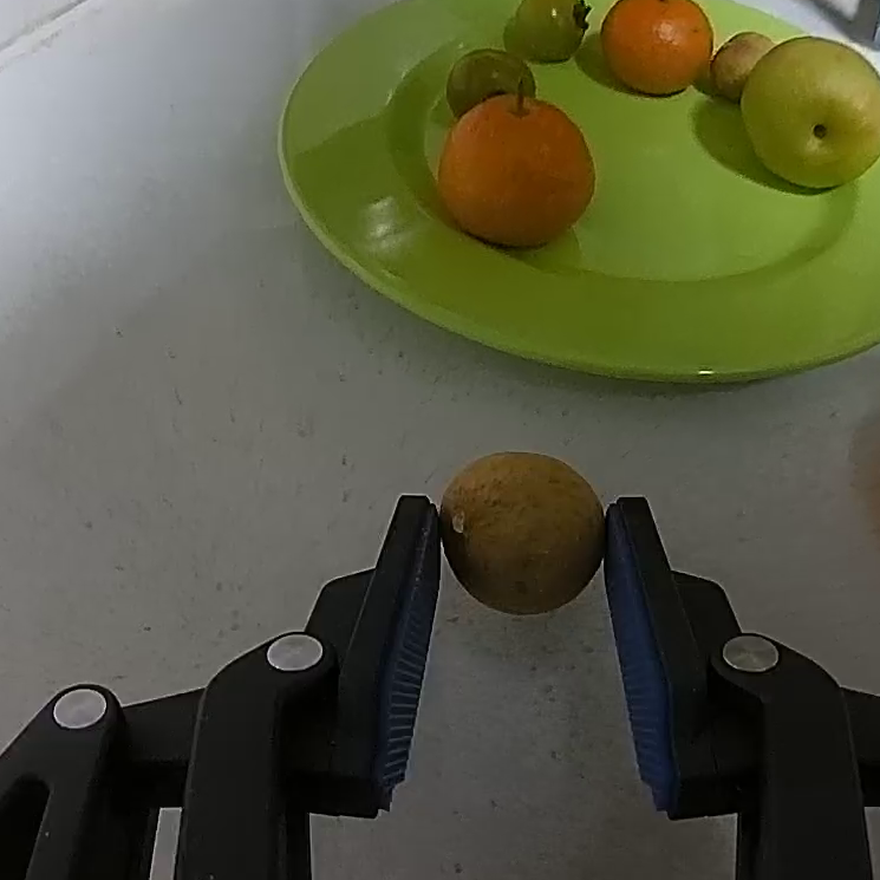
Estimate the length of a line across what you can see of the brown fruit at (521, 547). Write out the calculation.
True size ≈ 2.7 cm
Edges: (521, 452), (521, 614)
Size in pixels = 614 − 452 = 162 px
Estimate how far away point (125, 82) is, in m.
0.267
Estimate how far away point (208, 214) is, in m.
0.210
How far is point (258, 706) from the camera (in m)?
0.065
